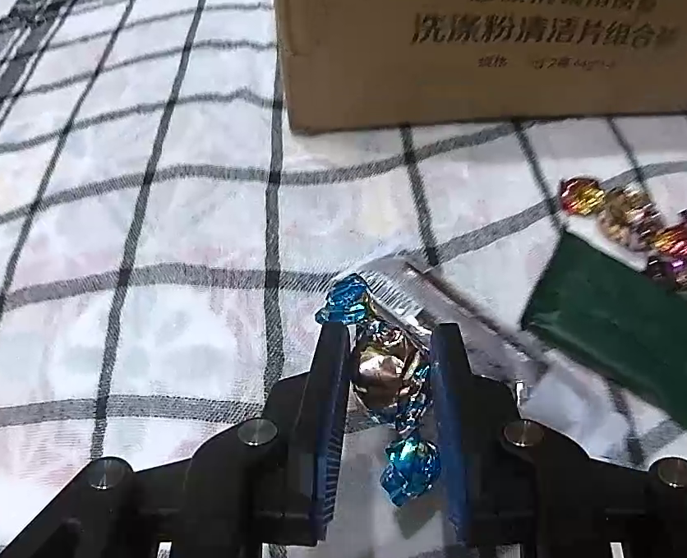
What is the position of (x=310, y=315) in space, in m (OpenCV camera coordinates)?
(-0.012, 0.013, 0.176)

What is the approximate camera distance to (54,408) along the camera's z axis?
0.16 meters

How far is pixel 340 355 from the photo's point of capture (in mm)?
108

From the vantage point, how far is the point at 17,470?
143mm

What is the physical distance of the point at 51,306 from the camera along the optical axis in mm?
179

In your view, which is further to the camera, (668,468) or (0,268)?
(0,268)

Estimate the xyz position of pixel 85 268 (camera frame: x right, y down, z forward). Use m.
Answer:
(-0.106, -0.001, 0.189)

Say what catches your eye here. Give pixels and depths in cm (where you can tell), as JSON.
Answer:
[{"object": "silver packet", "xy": [462, 309]}, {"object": "green packet", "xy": [630, 342], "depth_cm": 15.3}]

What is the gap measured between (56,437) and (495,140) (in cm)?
22.1

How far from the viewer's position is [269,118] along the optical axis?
23.1 centimetres

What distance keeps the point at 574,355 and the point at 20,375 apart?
20.1cm

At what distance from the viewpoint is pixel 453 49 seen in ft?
0.61

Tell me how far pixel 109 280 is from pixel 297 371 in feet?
0.28

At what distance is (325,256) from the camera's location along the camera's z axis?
0.19 meters

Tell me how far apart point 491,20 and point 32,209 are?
0.726ft

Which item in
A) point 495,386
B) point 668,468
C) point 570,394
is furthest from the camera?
point 570,394

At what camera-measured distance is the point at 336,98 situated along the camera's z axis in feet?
0.67
